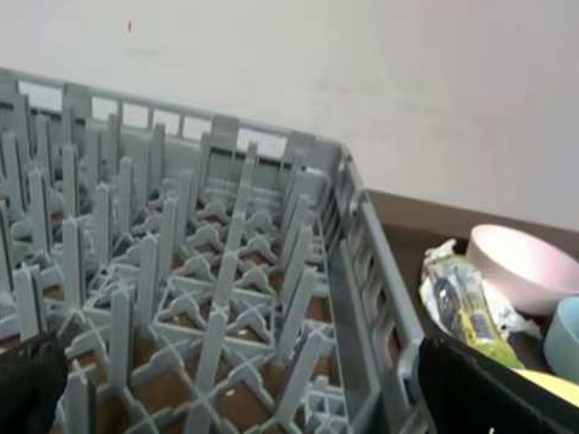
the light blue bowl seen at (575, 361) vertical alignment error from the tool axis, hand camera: down by 174 millimeters
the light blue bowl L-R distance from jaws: right by 277 millimeters
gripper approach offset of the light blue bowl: 164 millimeters
